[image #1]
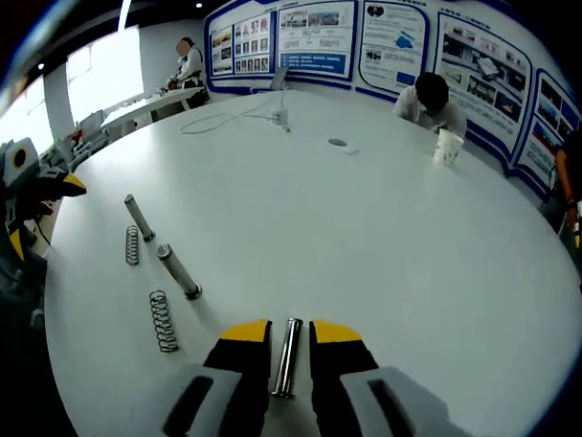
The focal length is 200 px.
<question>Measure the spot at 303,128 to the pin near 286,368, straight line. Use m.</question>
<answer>0.46 meters</answer>
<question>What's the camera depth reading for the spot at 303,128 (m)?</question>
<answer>0.45 meters</answer>
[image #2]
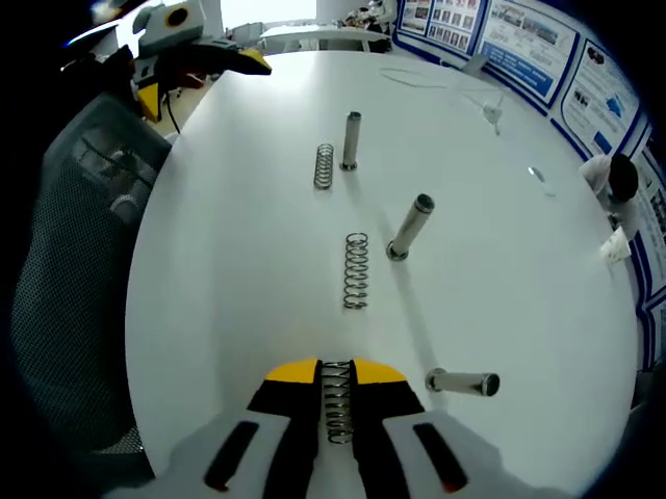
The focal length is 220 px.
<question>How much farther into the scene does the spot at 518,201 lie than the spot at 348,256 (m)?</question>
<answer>0.05 meters</answer>
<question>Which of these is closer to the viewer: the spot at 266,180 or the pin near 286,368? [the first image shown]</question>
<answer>the pin near 286,368</answer>
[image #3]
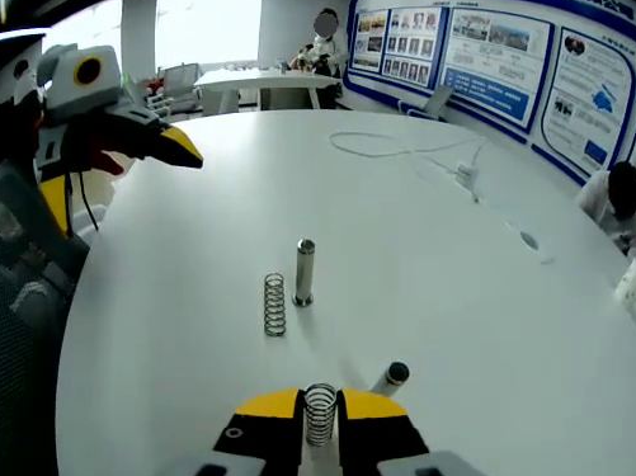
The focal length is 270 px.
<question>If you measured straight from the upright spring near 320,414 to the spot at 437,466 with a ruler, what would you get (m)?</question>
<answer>0.07 meters</answer>
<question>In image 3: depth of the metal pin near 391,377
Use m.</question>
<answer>0.11 meters</answer>
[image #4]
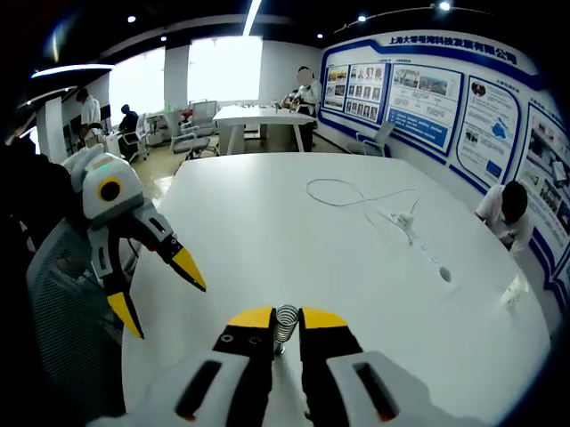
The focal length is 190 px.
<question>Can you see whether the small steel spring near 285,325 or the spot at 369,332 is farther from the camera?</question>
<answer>the spot at 369,332</answer>
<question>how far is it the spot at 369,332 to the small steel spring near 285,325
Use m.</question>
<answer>0.17 meters</answer>
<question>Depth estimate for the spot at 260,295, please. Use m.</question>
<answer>0.25 meters</answer>
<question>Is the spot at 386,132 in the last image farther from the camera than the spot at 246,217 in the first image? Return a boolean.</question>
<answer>true</answer>
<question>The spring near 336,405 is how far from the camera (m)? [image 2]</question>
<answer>0.11 meters</answer>
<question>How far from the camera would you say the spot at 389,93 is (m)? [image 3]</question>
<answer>3.19 meters</answer>
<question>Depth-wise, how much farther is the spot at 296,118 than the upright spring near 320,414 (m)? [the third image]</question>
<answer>0.56 meters</answer>
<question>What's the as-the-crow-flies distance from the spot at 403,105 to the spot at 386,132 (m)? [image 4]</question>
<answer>0.50 meters</answer>
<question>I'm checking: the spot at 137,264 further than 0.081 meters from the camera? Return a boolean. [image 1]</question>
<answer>true</answer>
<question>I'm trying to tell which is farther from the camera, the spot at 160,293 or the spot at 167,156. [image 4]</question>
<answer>the spot at 167,156</answer>
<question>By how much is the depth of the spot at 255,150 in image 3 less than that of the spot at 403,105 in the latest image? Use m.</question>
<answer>1.37 meters</answer>
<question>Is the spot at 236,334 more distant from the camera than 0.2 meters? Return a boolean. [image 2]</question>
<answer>false</answer>
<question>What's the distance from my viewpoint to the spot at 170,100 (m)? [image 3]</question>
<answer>2.26 meters</answer>
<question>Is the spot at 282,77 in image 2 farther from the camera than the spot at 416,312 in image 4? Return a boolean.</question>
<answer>true</answer>
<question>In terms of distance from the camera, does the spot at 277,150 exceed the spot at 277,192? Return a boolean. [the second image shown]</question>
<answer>true</answer>
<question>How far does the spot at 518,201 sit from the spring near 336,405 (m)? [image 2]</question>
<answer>0.30 meters</answer>
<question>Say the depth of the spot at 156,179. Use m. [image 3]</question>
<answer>0.36 meters</answer>
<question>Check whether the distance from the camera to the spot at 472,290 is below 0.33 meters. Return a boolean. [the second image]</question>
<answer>true</answer>
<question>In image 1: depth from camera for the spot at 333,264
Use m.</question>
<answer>0.18 meters</answer>
